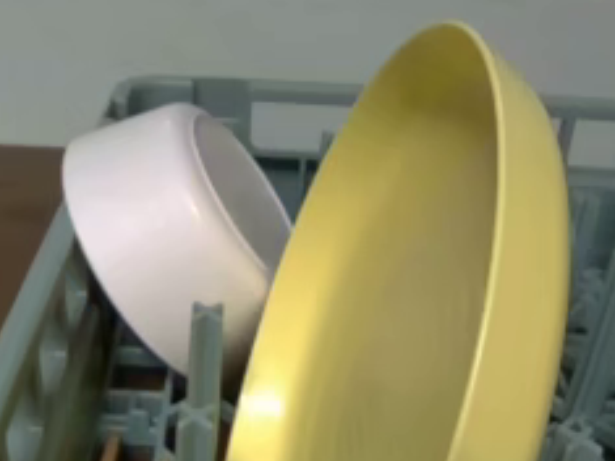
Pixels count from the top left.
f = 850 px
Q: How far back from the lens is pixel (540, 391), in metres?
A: Somewhere near 0.139 metres.
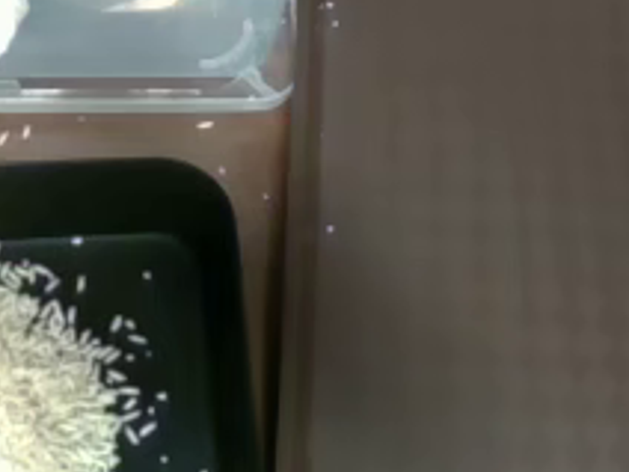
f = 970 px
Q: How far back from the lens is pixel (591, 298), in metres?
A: Somewhere near 0.380 metres.
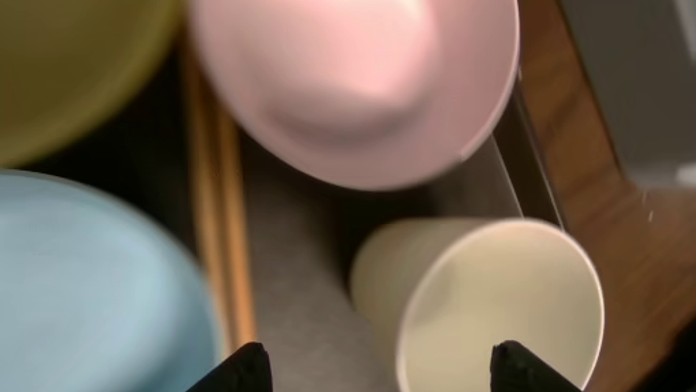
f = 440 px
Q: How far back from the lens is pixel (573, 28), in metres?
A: Somewhere near 0.235 metres.
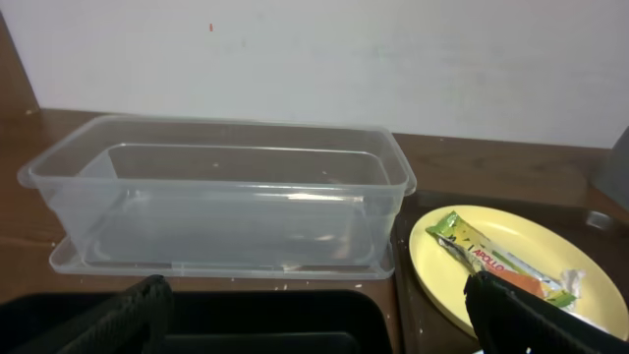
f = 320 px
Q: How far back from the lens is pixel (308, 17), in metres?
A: Somewhere near 0.511 metres.
